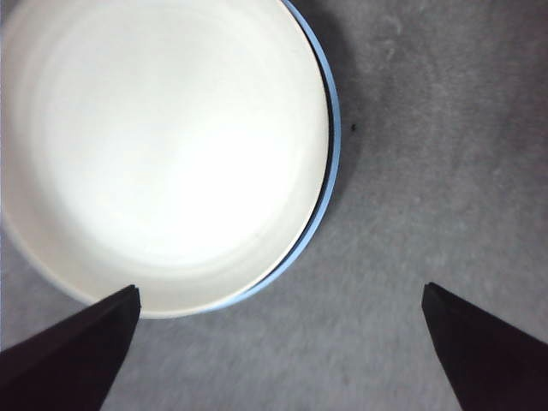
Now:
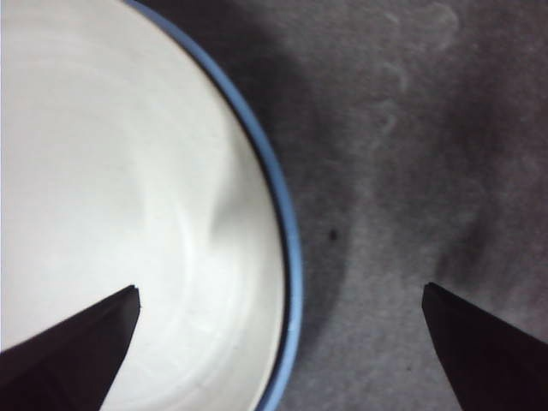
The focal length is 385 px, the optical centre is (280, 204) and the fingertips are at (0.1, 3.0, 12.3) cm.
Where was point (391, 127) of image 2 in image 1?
[391, 55]
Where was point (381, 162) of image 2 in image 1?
[385, 78]
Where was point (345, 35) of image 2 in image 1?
[364, 1]
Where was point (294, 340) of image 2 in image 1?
[329, 188]
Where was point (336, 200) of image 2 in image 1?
[355, 104]
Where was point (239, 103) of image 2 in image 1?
[307, 29]
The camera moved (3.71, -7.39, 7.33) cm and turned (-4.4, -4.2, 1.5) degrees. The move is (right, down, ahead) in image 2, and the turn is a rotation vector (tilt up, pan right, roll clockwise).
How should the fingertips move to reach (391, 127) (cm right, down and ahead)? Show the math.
Same point in image 1: (391, 55)
Lens distortion: small
With the camera's turn undone = (391, 55) rotated by (4.4, 4.2, -1.5) degrees = (422, 12)
Parallax in y = 12 - 127 = -115 px
Pixels from centre = 12 - 204 = -192 px
Depth = (focal length * move down - pixels from centre * move ahead) / parallax = (385 * (-7.39) - (-192) * 7.33) / (-115) = (-2845.15 - (-1407.36)) / (-115) = -1437.79 / (-115) = 12.5 cm
Right of the camera = (x - centre x) * depth / focal length = (391 - 280) * 12.5 / 385 = 3.6 cm
Down from the camera = (y - centre y) * depth / focal length = (127 - 204) * 12.5 / 385 = -2.5 cm
From the fingertips = (right, down, depth) - fingertips = (3.6, -2.5, 12.5) - (0.1, 3.0, 12.3) = (3.5, -5.5, 0.2) cm
Between the fingers? no
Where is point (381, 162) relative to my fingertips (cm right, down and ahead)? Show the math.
Same point in image 1: (385, 78)
Lens distortion: small
With the camera's turn undone = (385, 78) rotated by (4.4, 4.2, -1.5) degrees = (416, 38)
Parallax in y = 38 - 162 = -124 px
Pixels from centre = 38 - 204 = -166 px
Depth = (focal length * move down - pixels from centre * move ahead) / parallax = (385 * (-7.39) - (-166) * 7.33) / (-124) = (-2845.15 - (-1216.78)) / (-124) = -1628.37 / (-124) = 13.1 cm
Right of the camera = (x - centre x) * depth / focal length = (381 - 280) * 13.1 / 385 = 3.4 cm
Down from the camera = (y - centre y) * depth / focal length = (162 - 204) * 13.1 / 385 = -1.4 cm
From the fingertips = (right, down, depth) - fingertips = (3.4, -1.4, 13.1) - (0.1, 3.0, 12.3) = (3.3, -4.4, 0.8) cm
Between the fingers? no
